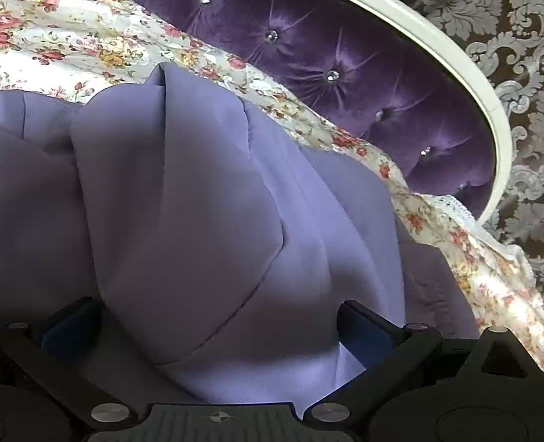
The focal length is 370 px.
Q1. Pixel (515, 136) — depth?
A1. 511 mm.

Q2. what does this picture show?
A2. a robot gripper's view of some crumpled purple fabric lying on a bed with floral bedding.

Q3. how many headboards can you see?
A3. just one

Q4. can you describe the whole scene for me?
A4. a heap of soft purple-grey cloth fills most of the view, resting on a cream bedspread with a reddish floral print. behind it is a purple tufted headboard with a pale frame, against a wall with ornate patterned wallpaper. dark gripper parts show along the bottom edge.

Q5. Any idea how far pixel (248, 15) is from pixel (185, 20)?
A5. 78 mm.

